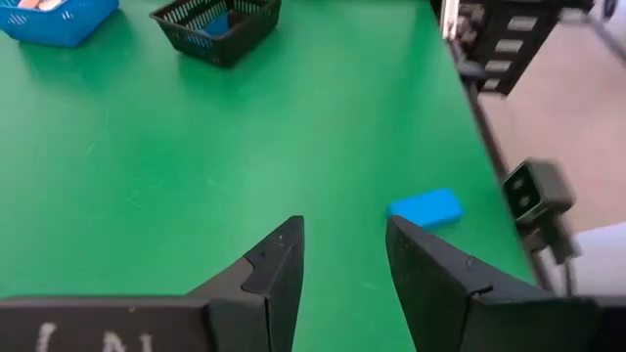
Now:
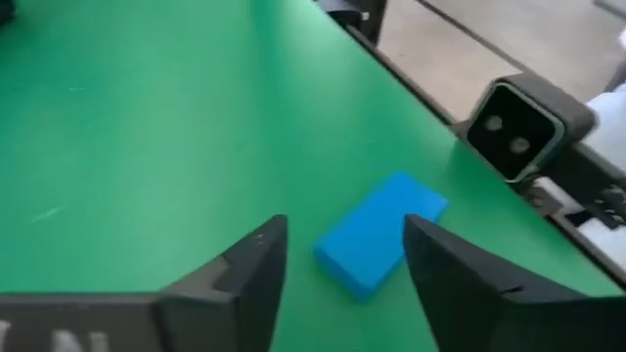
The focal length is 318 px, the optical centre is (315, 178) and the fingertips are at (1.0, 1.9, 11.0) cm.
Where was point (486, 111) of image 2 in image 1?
[516, 176]
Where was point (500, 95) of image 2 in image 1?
[524, 169]
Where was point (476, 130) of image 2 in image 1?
[508, 184]
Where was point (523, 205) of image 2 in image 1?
[513, 236]
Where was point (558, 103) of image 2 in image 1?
[550, 186]
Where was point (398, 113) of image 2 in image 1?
[470, 155]
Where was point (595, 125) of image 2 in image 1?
[570, 206]
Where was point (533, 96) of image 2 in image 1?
[537, 177]
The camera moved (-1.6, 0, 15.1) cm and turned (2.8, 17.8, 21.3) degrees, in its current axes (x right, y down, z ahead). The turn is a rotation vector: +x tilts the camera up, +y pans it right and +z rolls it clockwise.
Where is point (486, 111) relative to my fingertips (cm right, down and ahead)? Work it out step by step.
In image 1: (516, 176)
Lens distortion: small
With the camera's turn undone = (516, 176) rotated by (-2.8, -17.8, -21.3) degrees = (389, 144)
Parallax in x = 389 − 486 = -97 px
Pixels from centre = 389 − 315 = 74 px
Depth = (focal length × move right − pixels from centre × move ahead) / parallax = (318 × (-1.6) − 74 × 15.1) / (-97) = (-508.8 − 1117.4) / (-97) = -1626.2 / (-97) = 16.8 cm
Right of the camera = (x − centre x) × depth / focal length = (486 − 315) × 16.8 / 318 = 9.0 cm
Down from the camera = (y − centre y) × depth / focal length = (111 − 178) × 16.8 / 318 = -3.5 cm
From the fingertips = (right, down, depth) − fingertips = (9.0, -3.5, 16.8) − (1.0, 1.9, 11.0) = (8.0, -5.4, 5.8) cm
If I closed now, would that point be between the fingertips? no
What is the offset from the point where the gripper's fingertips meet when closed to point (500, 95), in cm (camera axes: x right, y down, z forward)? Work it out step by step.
In image 1: (524, 169)
Lens distortion: small
With the camera's turn undone = (524, 169) rotated by (-2.8, -17.8, -21.3) degrees = (393, 136)
Parallax in x = 393 − 500 = -107 px
Pixels from centre = 393 − 315 = 78 px
Depth = (focal length × move right − pixels from centre × move ahead) / parallax = (318 × (-1.6) − 78 × 15.1) / (-107) = (-508.8 − 1177.8) / (-107) = -1686.6 / (-107) = 15.8 cm
Right of the camera = (x − centre x) × depth / focal length = (500 − 315) × 15.8 / 318 = 9.2 cm
Down from the camera = (y − centre y) × depth / focal length = (95 − 178) × 15.8 / 318 = -4.1 cm
From the fingertips = (right, down, depth) − fingertips = (9.2, -4.1, 15.8) − (1.0, 1.9, 11.0) = (8.2, -6.0, 4.8) cm
If I closed now, would that point be between the fingertips? no
